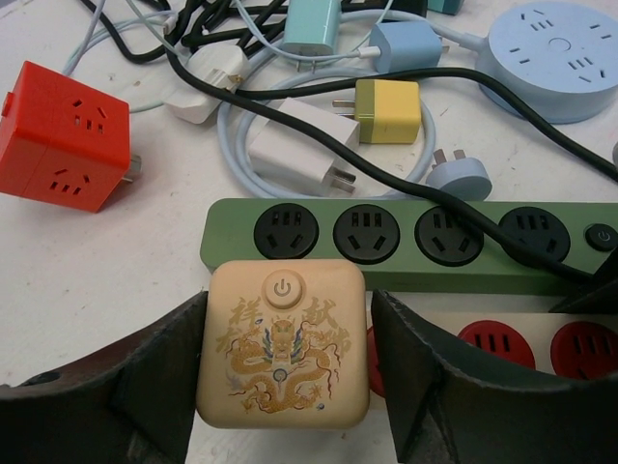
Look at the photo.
is the green power strip down or up from the teal USB charger plug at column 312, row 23 in the frame
down
left or right: gripper position relative to the green power strip in the image?
left
When the green power strip is moved over to the teal USB charger plug, does it end up farther from the camera or closer to it?
farther
Toward the teal USB charger plug: must the green power strip shift left or right in the frame?
left
